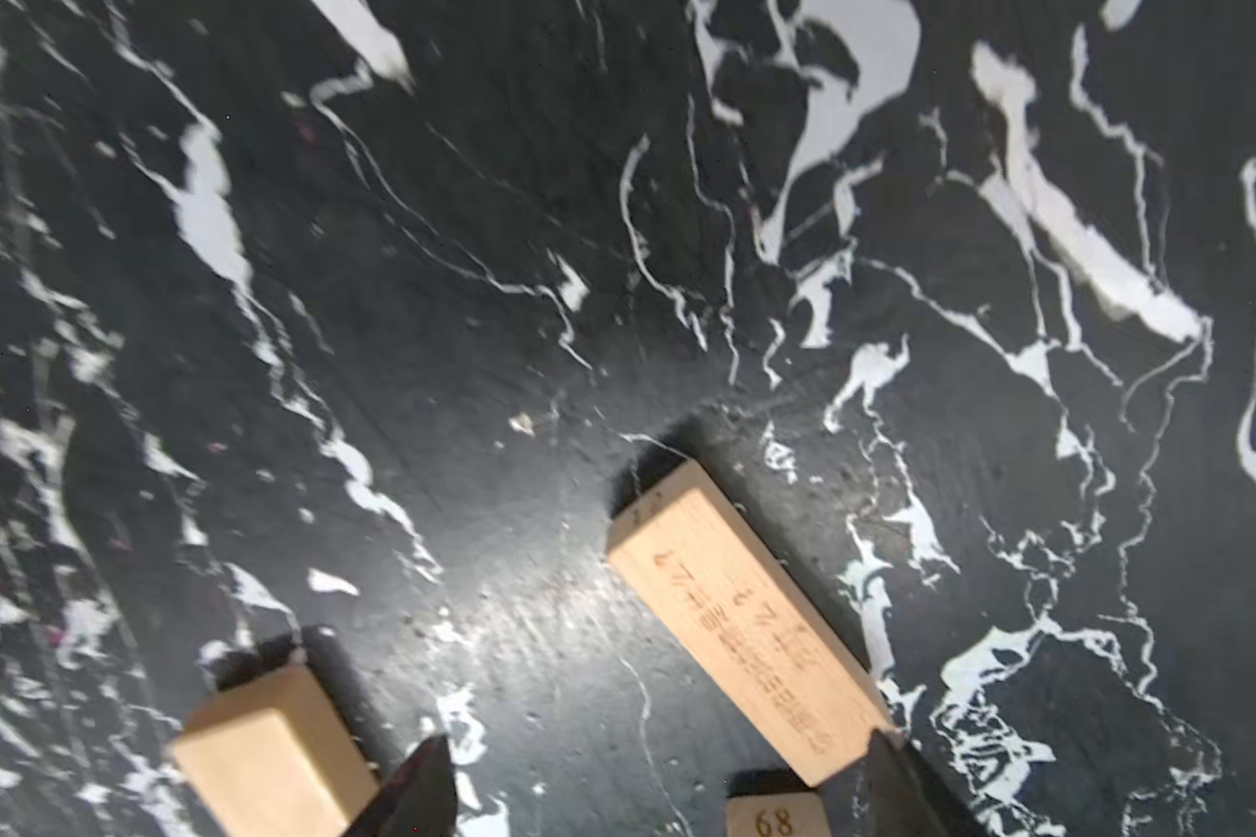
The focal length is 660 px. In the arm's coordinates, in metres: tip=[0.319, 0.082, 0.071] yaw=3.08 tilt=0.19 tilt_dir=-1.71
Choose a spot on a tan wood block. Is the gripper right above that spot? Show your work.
Tan wood block: at (691, 561)
Where the gripper would land: (669, 588)
Error right in the image ≈ 0.005 m
Error up in the image ≈ 0.006 m
Image right, in the arm's axes = (cos(yaw), sin(yaw)) = (cos(3.08), sin(3.08)) = (-0.998, 0.062)
Image up, in the arm's axes = (-sin(yaw), cos(yaw)) = (-0.062, -0.998)
Move = error right × image right + error up × image up = 0.005 × (-0.998, 0.062) + 0.006 × (-0.062, -0.998) = (-0.005, -0.006) m
New position = tip + move = (0.319, 0.082) + (-0.005, -0.006) = (0.314, 0.076) m
Distance to move = √((-0.005)² + (-0.006)²) = 0.008 m
Lined up (within 0.02 m)? 0.008 < 0.02, so yes
